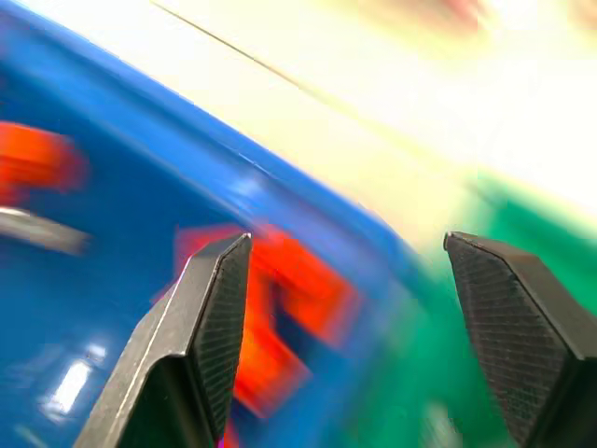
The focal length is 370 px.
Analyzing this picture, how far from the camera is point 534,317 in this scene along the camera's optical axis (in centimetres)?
6.4

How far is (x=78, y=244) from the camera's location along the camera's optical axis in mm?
197

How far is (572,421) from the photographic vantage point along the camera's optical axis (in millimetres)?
59

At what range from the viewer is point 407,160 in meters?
0.244

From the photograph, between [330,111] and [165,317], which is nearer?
[165,317]

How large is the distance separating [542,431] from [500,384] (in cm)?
1.2

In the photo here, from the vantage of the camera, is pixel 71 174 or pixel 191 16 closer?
pixel 71 174

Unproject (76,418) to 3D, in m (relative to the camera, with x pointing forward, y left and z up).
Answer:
(0.165, 0.099, -0.089)

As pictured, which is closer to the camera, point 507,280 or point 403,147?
point 507,280

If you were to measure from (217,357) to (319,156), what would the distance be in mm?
184

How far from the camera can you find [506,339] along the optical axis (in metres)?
0.072

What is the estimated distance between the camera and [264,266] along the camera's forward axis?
0.183 meters

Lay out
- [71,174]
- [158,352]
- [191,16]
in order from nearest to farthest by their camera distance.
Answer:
1. [158,352]
2. [71,174]
3. [191,16]

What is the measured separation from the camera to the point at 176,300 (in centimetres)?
6.8

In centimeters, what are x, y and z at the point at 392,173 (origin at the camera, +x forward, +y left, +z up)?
(23.8, -6.4, 3.3)

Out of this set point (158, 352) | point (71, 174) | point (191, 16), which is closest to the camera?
point (158, 352)

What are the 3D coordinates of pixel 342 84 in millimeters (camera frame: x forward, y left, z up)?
(268, -36, 102)

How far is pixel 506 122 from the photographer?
0.262 metres

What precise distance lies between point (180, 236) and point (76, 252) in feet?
0.186

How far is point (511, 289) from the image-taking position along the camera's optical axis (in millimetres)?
70

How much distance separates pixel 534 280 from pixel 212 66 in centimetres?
25.4

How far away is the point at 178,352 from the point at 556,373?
2.41 inches
